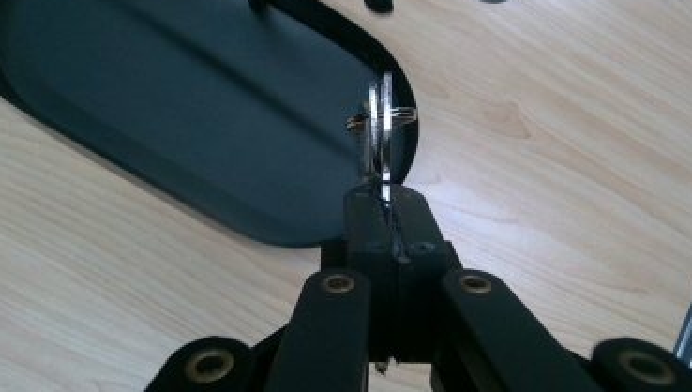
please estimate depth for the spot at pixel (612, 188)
Approximately 30.2 cm

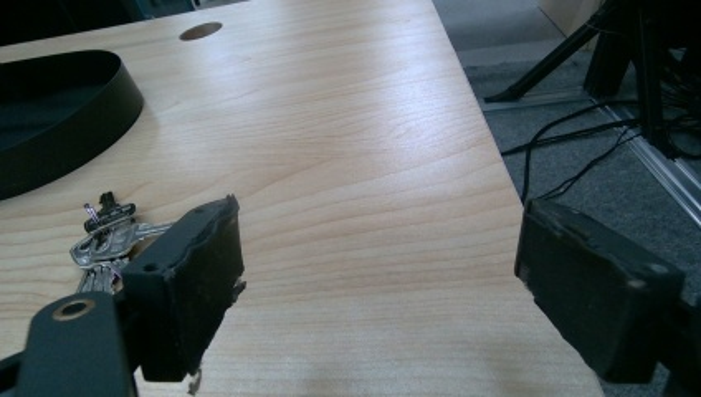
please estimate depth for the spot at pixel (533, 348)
Approximately 11.3 cm

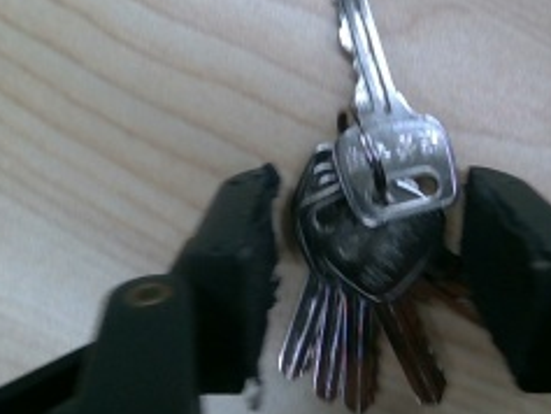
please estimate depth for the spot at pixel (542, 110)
Approximately 10.0 cm

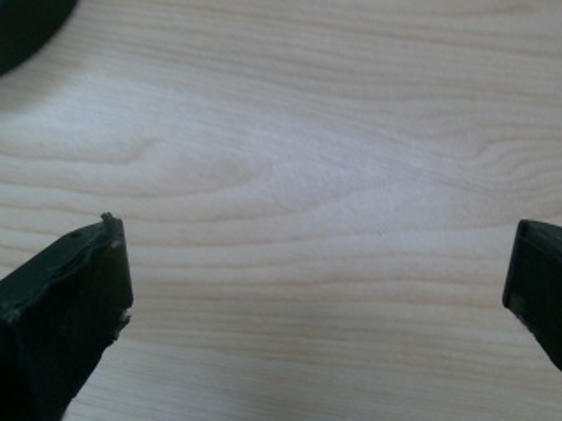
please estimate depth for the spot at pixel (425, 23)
Approximately 17.8 cm

